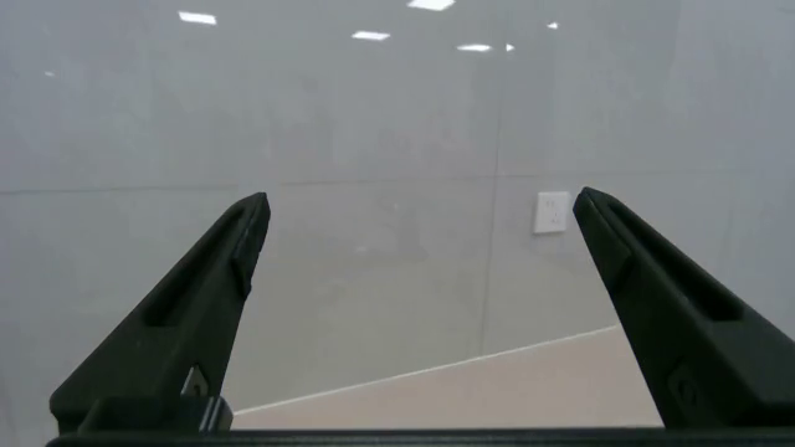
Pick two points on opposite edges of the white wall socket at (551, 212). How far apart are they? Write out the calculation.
Actual span ~ 9.5 cm
Endpoints: (551, 191), (551, 232)
Apparent span = 232 - 191 = 41 px
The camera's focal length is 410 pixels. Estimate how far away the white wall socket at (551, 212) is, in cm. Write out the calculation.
Depth = focal length * actual span / apparent span = 410 * 9.5 / 41 = 95.0 cm
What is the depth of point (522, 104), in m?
0.810
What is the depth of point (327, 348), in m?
0.748
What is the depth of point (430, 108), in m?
0.733
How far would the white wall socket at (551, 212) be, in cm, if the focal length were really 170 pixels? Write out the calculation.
Depth = focal length * actual span / apparent span = 170 * 9.5 / 41 = 39.4 cm
